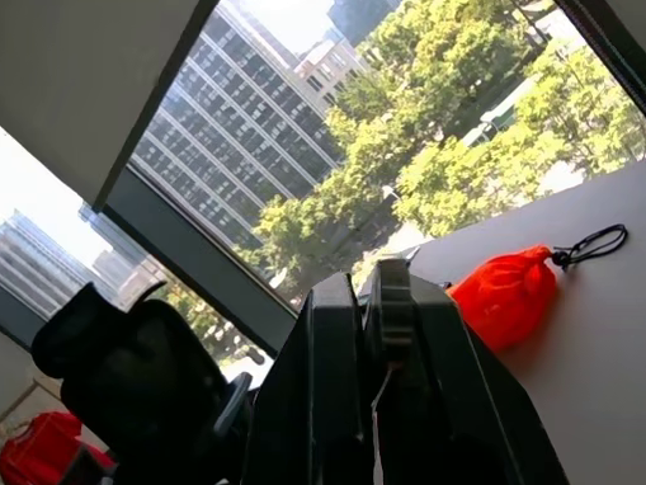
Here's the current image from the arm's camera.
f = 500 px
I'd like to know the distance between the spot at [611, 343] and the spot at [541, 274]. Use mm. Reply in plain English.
In the real scene, the spot at [611, 343] and the spot at [541, 274] are separated by 100mm, point to point.
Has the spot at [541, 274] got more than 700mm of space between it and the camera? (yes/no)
no
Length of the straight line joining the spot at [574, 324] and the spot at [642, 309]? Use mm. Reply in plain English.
The distance of the spot at [574, 324] from the spot at [642, 309] is about 58mm.
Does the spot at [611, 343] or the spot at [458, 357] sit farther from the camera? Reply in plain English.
Of the spot at [611, 343] and the spot at [458, 357], the more distant from the viewpoint is the spot at [611, 343].
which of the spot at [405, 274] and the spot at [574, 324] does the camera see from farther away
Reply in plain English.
Given the spot at [405, 274] and the spot at [574, 324], the farther one from the lens is the spot at [574, 324].
